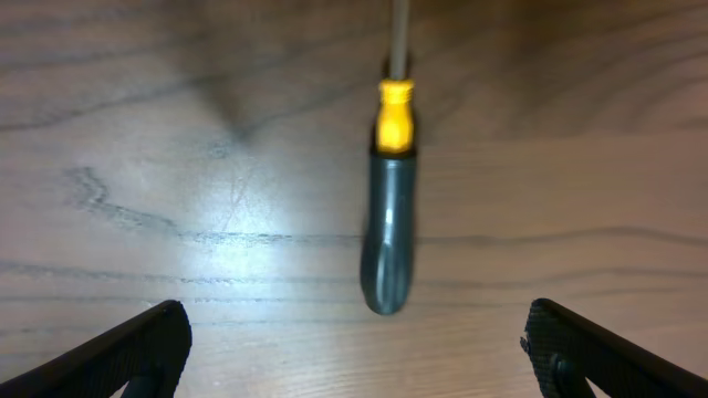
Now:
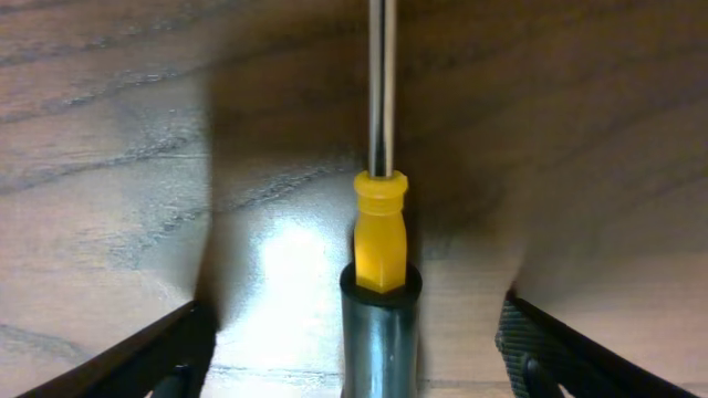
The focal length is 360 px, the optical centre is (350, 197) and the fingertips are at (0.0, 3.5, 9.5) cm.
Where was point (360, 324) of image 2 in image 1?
[380, 173]
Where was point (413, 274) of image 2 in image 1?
[412, 145]
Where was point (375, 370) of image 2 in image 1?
[390, 205]
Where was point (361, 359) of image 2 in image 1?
[379, 197]
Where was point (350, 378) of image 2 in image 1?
[370, 211]
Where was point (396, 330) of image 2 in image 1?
[406, 175]
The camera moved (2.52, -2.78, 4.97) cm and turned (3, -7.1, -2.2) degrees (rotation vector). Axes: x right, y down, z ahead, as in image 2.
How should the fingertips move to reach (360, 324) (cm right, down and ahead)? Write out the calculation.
Match in image 1: (380, 173)
Lens distortion: small
Corrected for the turn = (380, 173) rotated by (-3, 7.1, 2.2) degrees = (426, 194)
Shift in y = 194 − 324 = -130 px
Pixels from centre = 194 − 197 = -3 px
Depth = (focal length × move down − pixels from centre × move ahead) ÷ shift = (360 × (-2.78) − (-3) × 4.97) ÷ (-130) = (-1000.8 − (-14.91)) ÷ (-130) = -985.89 ÷ (-130) = 7.6 cm
Right of the camera = (x − centre x) × depth ÷ focal length = (360 − 350) × 7.6 ÷ 360 = 0.2 cm
Down from the camera = (y − centre y) × depth ÷ focal length = (324 − 197) × 7.6 ÷ 360 = 2.7 cm
Offset = (right, down, depth) − fingertips = (0.2, 2.7, 7.6) − (0.0, 3.5, 9.5) = (0.2, -0.8, -1.9) cm
Between the fingers? maybe
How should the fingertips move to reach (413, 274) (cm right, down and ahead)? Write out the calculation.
Match in image 1: (412, 145)
Lens distortion: small
Corrected for the turn = (412, 145) rotated by (-3, 7.1, 2.2) degrees = (460, 166)
Shift in y = 166 − 274 = -108 px
Pixels from centre = 166 − 197 = -31 px
Depth = (focal length × move down − pixels from centre × move ahead) ÷ shift = (360 × (-2.78) − (-31) × 4.97) ÷ (-108) = (-1000.8 − (-154.07)) ÷ (-108) = -846.73 ÷ (-108) = 7.8 cm
Right of the camera = (x − centre x) × depth ÷ focal length = (413 − 350) × 7.8 ÷ 360 = 1.4 cm
Down from the camera = (y − centre y) × depth ÷ focal length = (274 − 197) × 7.8 ÷ 360 = 1.7 cm
Offset = (right, down, depth) − fingertips = (1.4, 1.7, 7.8) − (0.0, 3.5, 9.5) = (1.4, -1.8, -1.7) cm
Between the fingers? no
